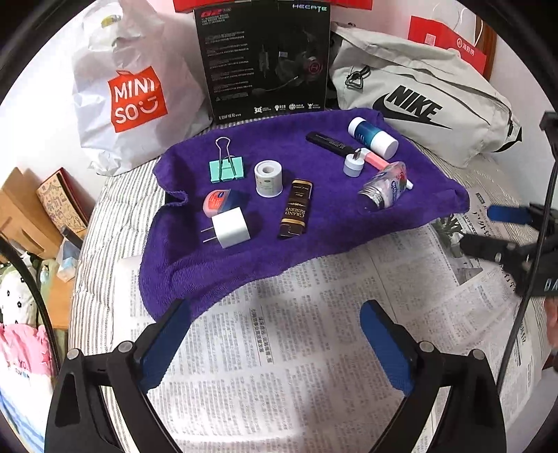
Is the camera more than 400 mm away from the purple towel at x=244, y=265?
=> No.
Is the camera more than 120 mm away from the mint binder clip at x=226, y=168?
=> Yes.
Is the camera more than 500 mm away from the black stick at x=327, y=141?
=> No.
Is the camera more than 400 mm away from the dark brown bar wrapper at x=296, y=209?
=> No.
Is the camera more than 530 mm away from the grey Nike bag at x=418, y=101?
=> No.
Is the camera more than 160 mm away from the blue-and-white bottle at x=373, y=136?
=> Yes.
